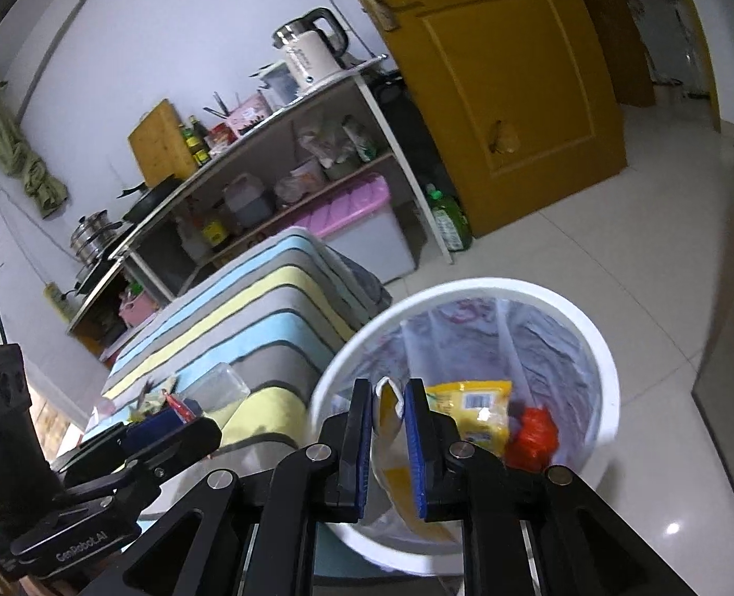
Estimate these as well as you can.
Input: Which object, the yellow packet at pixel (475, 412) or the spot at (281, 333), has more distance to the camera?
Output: spot at (281, 333)
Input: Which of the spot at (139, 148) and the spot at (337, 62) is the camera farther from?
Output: spot at (139, 148)
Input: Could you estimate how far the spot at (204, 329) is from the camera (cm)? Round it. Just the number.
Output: 41
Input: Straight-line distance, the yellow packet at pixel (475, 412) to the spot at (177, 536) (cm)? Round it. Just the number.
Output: 26
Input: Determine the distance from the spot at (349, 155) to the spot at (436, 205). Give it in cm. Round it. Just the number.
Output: 38
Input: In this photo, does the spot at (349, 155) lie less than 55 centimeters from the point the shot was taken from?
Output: No
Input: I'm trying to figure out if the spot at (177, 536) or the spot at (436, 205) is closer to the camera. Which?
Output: spot at (177, 536)
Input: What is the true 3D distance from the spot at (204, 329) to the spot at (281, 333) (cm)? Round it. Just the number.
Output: 18
